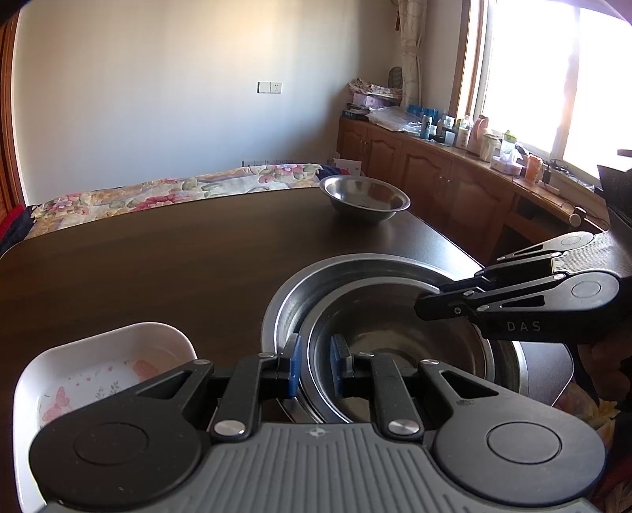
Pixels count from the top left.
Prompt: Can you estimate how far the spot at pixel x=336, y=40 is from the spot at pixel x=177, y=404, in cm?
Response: 242.5 centimetres.

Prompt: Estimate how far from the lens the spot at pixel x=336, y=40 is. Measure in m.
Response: 1.686 metres.

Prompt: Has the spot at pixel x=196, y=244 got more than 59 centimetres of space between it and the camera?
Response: No.

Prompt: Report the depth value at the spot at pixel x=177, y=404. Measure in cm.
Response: 6.6 centimetres.

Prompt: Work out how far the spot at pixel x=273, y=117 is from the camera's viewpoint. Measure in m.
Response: 1.905 metres.

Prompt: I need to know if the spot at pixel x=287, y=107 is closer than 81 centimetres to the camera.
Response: No.

